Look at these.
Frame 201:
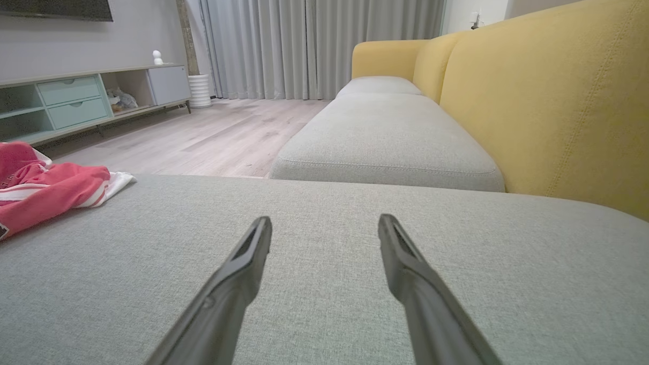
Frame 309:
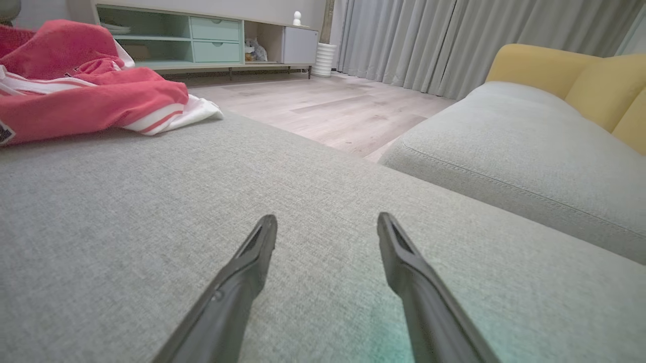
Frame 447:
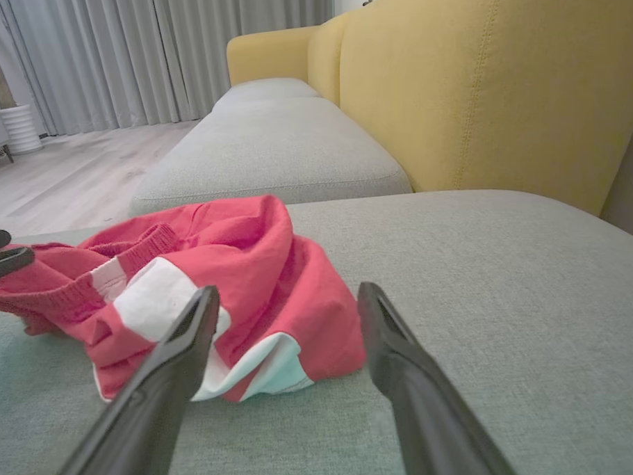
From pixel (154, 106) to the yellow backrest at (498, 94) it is 12 feet.
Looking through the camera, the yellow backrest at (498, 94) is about 2 feet away.
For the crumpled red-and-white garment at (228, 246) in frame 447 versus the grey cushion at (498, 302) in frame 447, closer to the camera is the crumpled red-and-white garment.
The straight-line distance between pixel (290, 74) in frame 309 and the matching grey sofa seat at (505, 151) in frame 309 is 10 feet.
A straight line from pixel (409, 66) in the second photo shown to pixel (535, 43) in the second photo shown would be 4 feet long.
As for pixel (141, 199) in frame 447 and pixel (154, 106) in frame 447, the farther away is pixel (154, 106) in frame 447.
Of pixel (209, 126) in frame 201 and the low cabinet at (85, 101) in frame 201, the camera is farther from pixel (209, 126) in frame 201.
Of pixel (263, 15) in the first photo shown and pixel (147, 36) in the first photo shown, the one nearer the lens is pixel (147, 36) in the first photo shown.
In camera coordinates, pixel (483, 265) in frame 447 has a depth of 1 foot.
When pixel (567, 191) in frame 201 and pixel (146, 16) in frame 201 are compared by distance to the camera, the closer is pixel (567, 191) in frame 201.
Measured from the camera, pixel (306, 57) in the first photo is 12 feet away.
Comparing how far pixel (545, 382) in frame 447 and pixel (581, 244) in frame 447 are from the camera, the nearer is pixel (545, 382) in frame 447.
